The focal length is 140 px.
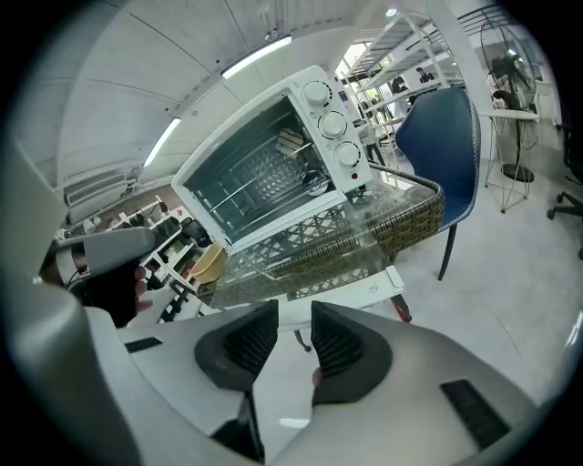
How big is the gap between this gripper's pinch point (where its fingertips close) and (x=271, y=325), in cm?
2.4

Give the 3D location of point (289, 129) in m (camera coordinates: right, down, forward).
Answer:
(-0.014, -0.299, 0.341)

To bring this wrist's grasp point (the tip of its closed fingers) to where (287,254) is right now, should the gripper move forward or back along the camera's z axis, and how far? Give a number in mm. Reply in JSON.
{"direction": "forward", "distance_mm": 129}

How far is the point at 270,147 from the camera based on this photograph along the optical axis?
432 millimetres

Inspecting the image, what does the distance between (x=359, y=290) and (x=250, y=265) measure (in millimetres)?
209

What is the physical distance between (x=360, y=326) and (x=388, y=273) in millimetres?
84

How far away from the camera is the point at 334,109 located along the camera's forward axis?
0.189 m

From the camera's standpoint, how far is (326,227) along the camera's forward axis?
231mm

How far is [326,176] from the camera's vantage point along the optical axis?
326 mm

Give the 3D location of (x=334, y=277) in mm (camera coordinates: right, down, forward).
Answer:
(50, 54, 162)

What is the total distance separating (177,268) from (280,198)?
3.226 meters

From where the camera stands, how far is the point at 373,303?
121 mm

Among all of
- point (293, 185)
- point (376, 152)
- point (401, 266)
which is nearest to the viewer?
point (293, 185)

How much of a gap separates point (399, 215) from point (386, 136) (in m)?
3.409

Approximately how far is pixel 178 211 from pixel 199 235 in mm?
862

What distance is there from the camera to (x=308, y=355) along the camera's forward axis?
1.944 feet

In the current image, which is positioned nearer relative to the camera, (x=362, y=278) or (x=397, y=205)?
(x=362, y=278)

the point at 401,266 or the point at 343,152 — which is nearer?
the point at 343,152

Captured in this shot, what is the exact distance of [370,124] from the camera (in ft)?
7.047

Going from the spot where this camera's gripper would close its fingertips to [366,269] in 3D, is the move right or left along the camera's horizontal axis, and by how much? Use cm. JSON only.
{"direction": "right", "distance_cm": 8.9}

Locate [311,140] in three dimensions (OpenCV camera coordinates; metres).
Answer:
(0.035, -0.191, 0.251)

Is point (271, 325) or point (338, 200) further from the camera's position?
point (338, 200)

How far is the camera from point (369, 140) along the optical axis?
7.775 ft

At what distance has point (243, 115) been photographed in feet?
0.653

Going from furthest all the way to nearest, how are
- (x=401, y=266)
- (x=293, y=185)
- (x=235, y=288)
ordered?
(x=401, y=266), (x=293, y=185), (x=235, y=288)

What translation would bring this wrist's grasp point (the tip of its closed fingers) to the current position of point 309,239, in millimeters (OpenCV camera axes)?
(33, -42, 127)

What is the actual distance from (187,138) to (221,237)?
4.191m
